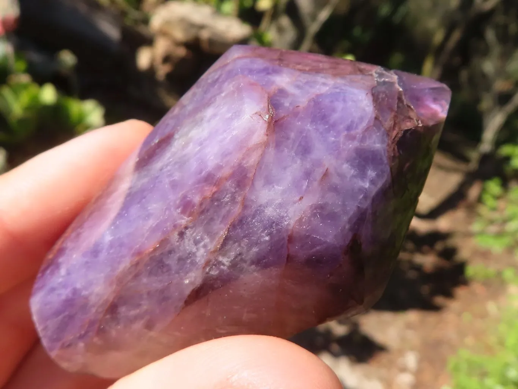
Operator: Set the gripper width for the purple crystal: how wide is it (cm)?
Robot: 3.4 centimeters
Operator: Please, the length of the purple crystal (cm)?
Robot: 6.2 centimeters
